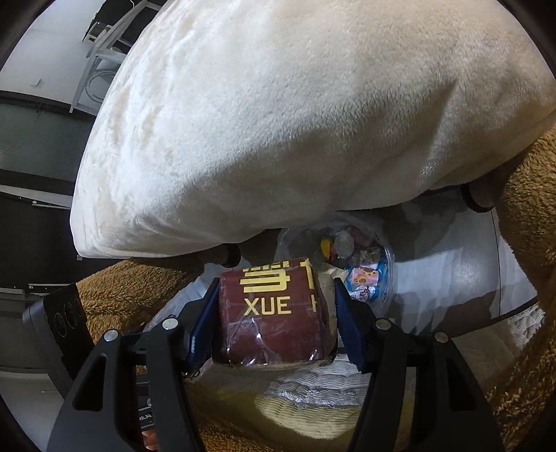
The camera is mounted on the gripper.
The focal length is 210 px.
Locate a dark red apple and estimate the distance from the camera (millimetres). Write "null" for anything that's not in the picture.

null

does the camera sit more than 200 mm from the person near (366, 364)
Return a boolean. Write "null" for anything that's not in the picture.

null

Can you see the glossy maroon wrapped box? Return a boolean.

true

